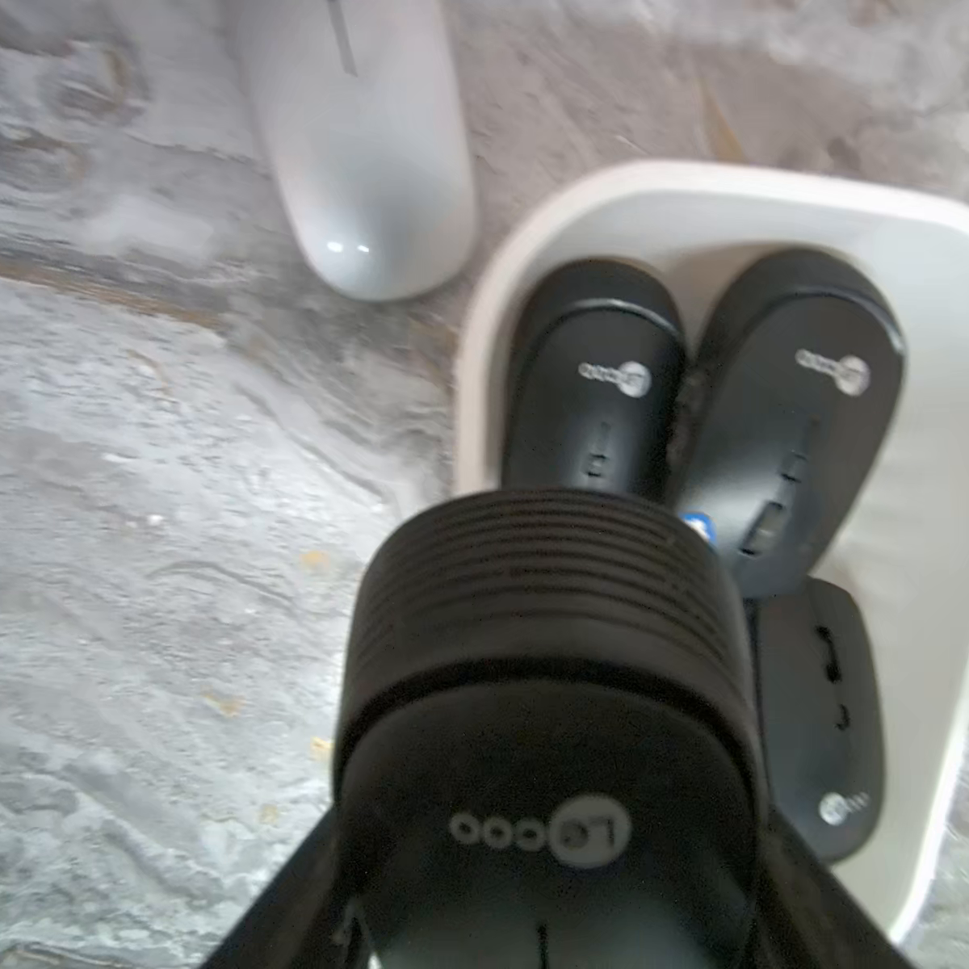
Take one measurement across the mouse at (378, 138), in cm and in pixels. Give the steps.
Actual span ~ 5.4 cm
Opposite edges: (266, 158), (464, 124)
Span in the image = sqrt((464 - 266)**2 + (158 - 124)**2) = 201 px
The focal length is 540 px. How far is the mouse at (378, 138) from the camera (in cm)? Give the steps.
Distance from the camera = focal length * actual span / span in the image = 540 * 5.4 / 201 = 14.5 cm
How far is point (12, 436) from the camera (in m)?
0.168
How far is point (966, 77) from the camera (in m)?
0.189
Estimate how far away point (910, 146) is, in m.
0.192
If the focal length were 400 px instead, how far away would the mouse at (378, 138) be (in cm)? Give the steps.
Distance from the camera = focal length * actual span / span in the image = 400 * 5.4 / 201 = 10.7 cm
